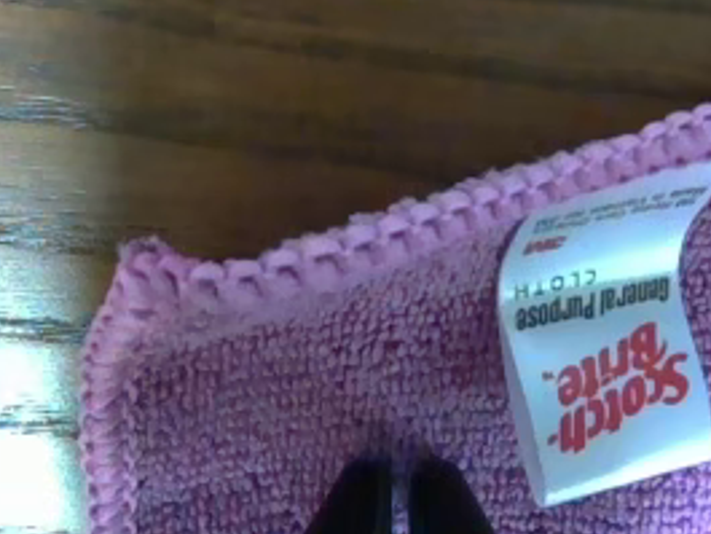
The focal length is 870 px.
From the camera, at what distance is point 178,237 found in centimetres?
9.0

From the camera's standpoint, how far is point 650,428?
0.087 metres

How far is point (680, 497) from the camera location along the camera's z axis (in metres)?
0.093

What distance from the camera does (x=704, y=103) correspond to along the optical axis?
0.294 ft

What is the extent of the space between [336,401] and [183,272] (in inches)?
0.80

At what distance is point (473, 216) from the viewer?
0.086 metres

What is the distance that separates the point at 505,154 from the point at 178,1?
0.036 meters

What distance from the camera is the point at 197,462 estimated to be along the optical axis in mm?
92

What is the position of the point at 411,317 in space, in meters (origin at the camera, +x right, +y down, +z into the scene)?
(0.006, 0.005, 0.089)

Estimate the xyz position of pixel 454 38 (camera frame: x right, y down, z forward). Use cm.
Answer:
(1.0, -2.3, 8.6)

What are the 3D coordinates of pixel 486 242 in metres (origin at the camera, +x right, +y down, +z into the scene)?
(0.013, -0.003, 0.087)

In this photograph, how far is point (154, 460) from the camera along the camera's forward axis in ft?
0.299

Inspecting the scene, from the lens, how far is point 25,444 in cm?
9.6

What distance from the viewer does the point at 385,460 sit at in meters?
0.092

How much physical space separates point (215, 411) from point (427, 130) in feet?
0.118

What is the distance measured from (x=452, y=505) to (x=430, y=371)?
0.014m
